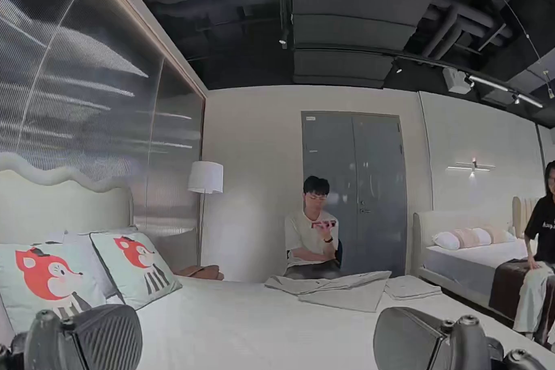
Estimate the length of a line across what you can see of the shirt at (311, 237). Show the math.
Physical size ≈ 40.1 cm
Edges: (285, 238), (338, 236)
Size in the image = √((338 - 285)² + (238 - 236)²) = 53 px
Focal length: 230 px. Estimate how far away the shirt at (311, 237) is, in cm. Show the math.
Distance = focal length · physical size / size in the image = 230 · 40.1 / 53 = 174.0 cm
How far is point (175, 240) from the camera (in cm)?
229.6
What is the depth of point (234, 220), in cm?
295.7
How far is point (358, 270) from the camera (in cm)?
277.8
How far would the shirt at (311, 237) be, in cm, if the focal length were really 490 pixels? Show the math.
Distance = focal length · physical size / size in the image = 490 · 40.1 / 53 = 370.7 cm
